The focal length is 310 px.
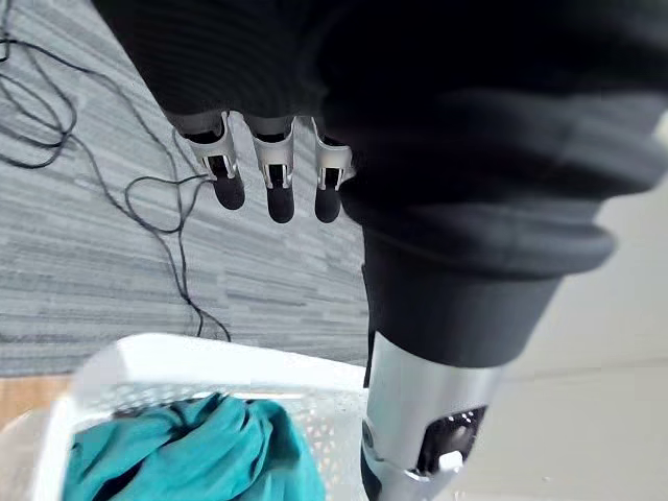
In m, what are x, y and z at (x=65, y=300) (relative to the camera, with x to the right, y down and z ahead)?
(-0.525, 0.075, 0.597)

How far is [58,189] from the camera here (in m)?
0.640

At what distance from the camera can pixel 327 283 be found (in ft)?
4.648

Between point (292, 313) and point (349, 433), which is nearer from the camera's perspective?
point (349, 433)

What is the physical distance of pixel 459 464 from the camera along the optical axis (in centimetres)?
7.9

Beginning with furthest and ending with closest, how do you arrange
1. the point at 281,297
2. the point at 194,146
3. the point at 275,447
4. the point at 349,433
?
the point at 281,297
the point at 349,433
the point at 275,447
the point at 194,146

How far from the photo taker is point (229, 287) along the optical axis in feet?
3.065

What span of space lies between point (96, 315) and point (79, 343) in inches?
2.34

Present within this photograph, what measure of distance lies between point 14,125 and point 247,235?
0.594 m

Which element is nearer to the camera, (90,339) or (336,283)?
(90,339)

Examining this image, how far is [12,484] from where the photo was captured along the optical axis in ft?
0.328

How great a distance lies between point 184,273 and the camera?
0.824 m

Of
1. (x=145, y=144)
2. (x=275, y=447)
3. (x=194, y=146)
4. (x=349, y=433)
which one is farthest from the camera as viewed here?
(x=145, y=144)

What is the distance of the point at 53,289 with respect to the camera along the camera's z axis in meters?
0.586

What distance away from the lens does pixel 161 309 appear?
746mm

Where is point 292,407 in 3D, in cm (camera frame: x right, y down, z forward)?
(-4.0, 12.1, 25.8)

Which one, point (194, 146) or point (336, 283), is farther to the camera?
point (336, 283)

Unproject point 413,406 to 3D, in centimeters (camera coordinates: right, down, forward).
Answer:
(1.6, 3.3, 7.0)

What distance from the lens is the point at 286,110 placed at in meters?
0.080

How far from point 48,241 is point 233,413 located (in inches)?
25.70

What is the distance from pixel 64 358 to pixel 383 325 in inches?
28.88

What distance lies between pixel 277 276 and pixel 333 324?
0.370 meters

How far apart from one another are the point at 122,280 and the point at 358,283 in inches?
44.99
